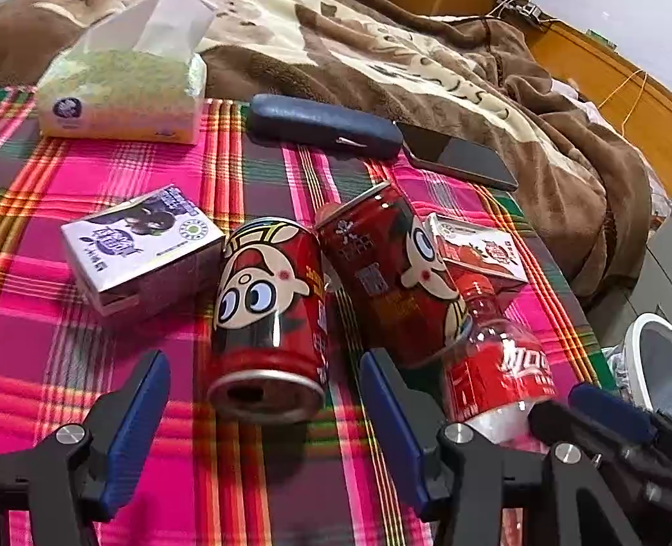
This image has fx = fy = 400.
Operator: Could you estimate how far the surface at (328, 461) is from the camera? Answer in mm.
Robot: 166 mm
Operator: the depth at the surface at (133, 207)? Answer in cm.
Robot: 17.8 cm
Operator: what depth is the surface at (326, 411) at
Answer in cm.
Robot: 18.3 cm
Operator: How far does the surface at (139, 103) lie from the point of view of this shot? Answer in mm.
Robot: 246 mm
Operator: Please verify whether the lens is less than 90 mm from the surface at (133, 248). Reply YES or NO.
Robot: NO
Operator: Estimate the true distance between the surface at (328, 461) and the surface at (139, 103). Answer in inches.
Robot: 10.4 in
